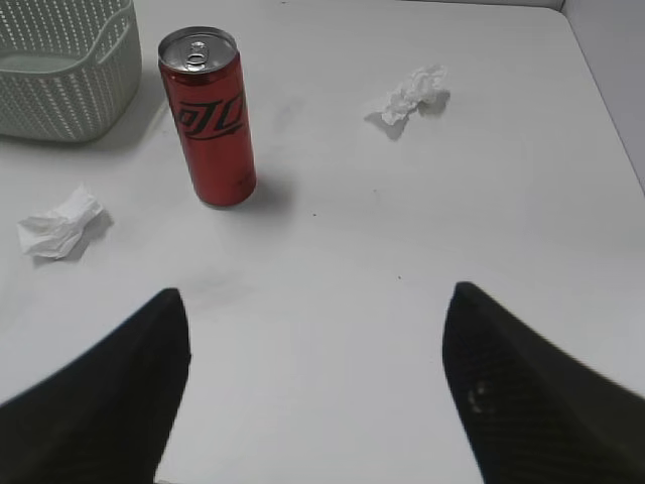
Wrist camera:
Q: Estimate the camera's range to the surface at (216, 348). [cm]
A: 35.4 centimetres
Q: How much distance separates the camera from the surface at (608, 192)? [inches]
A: 17.6 inches
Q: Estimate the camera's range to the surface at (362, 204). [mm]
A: 436 millimetres
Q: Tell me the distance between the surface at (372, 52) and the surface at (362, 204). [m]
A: 0.230 metres
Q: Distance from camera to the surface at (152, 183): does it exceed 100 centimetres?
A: no
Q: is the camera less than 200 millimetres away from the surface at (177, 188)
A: no
